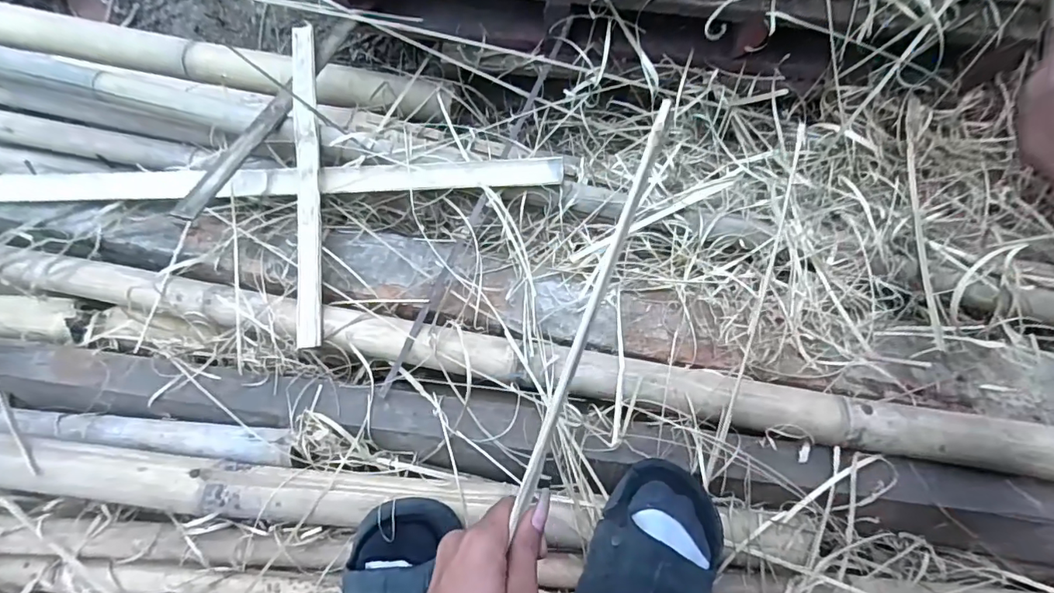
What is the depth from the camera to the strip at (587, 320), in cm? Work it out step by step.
Edges: (670, 99), (511, 532)
Physical span across the line of sight ≈ 32.7 cm
Apparent span = √((670 - 511)² + (532 - 99)²) = 461 px
Focal length ≈ 510 px
Distance = focal length × physical span / apparent span = 510 × 32.7 / 461 = 36.2 cm
